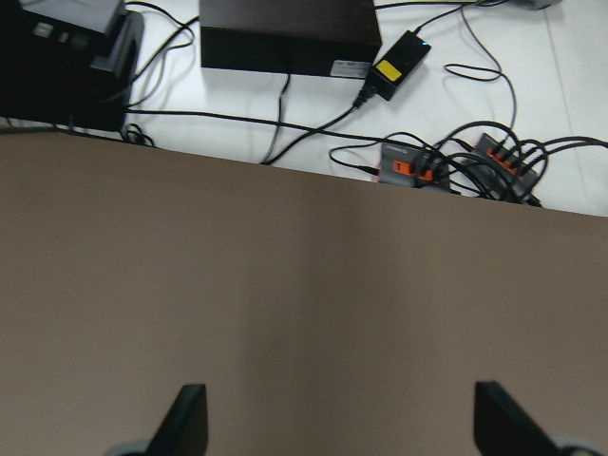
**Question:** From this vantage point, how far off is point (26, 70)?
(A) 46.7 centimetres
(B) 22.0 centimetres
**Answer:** (A) 46.7 centimetres

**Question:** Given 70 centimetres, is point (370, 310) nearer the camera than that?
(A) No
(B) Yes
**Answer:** (B) Yes

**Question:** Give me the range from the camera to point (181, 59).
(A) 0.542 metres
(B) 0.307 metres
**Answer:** (A) 0.542 metres

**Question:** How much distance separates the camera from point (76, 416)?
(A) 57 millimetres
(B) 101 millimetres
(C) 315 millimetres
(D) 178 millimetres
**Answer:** (C) 315 millimetres

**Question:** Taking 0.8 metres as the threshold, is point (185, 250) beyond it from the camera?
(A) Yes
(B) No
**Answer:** (B) No

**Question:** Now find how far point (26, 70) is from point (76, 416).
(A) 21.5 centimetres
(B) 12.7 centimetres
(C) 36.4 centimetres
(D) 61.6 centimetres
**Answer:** (C) 36.4 centimetres

